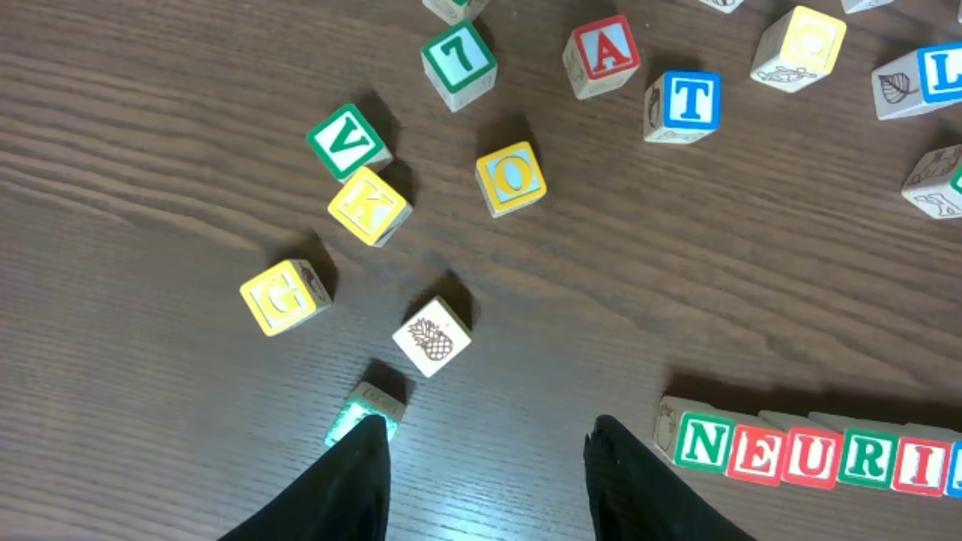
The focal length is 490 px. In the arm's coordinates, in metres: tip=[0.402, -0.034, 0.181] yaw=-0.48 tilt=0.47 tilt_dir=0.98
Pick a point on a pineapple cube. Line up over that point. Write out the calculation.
Pineapple cube: at (433, 334)
Spot straight below the gripper: (465, 340)
Offset right in the picture ≈ -0.016 m
Offset up in the picture ≈ 0.003 m
Picture right, in the arm's axes = (cos(yaw), sin(yaw)) = (cos(-0.48), sin(-0.48)) = (0.887, -0.462)
Picture up, in the arm's axes = (-sin(yaw), cos(yaw)) = (0.462, 0.887)
Move = offset right * picture right + offset up * picture up = -0.016 * (0.887, -0.462) + 0.003 * (0.462, 0.887) = (-0.013, 0.010) m
Target = tip + move = (0.402, -0.034) + (-0.013, 0.010) = (0.389, -0.024) m
Length of the move = sqrt((-0.013)^2 + 0.010^2) = 0.016 m
Lined up already (within 0.02 m)? 0.016 < 0.02, so yes
